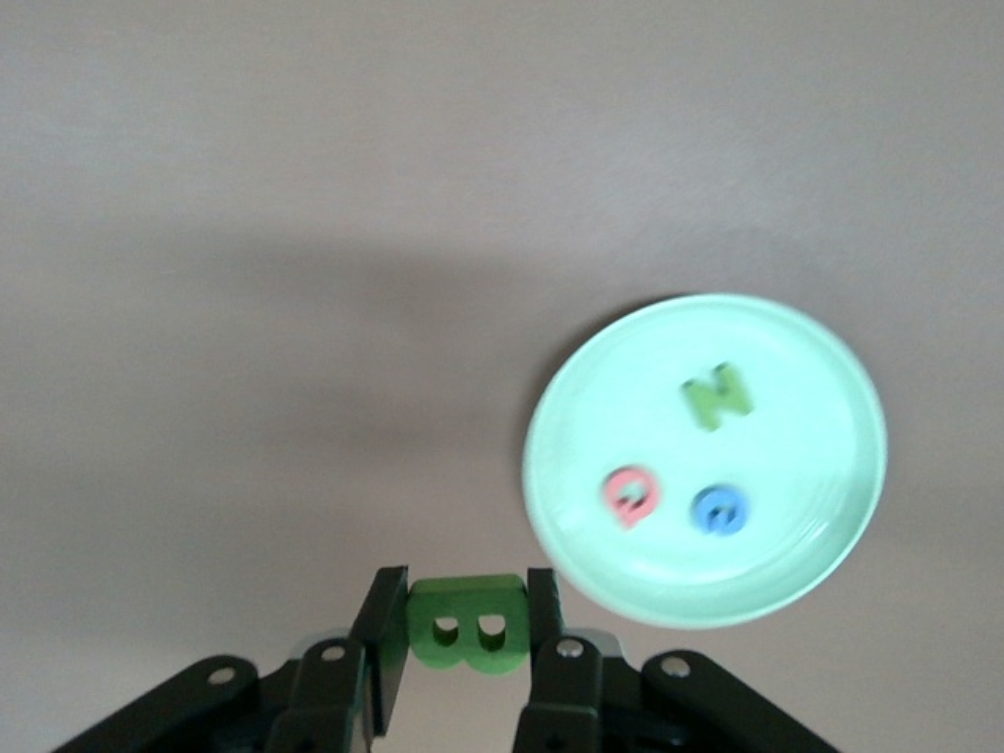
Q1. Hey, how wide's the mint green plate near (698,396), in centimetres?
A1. I'd say 19.9 cm.

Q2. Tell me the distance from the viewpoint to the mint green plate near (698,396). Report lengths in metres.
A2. Around 0.349 m.

